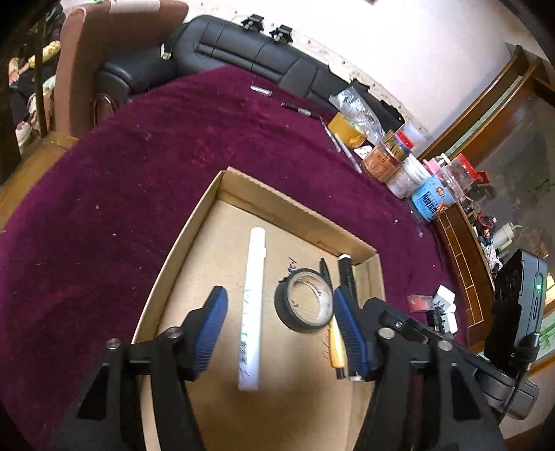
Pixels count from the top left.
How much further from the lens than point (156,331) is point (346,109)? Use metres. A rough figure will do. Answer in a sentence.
The extra depth of point (346,109) over point (156,331) is 1.06 metres.

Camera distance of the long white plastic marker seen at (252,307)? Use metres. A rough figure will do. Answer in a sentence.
The long white plastic marker seen at (252,307) is at a depth of 0.16 metres.

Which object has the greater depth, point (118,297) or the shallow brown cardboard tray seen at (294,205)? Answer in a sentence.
Comparing the shallow brown cardboard tray seen at (294,205) and point (118,297), the more distant object is the shallow brown cardboard tray seen at (294,205).

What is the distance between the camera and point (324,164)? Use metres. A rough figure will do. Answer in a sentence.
Looking through the camera, point (324,164) is about 0.39 metres away.

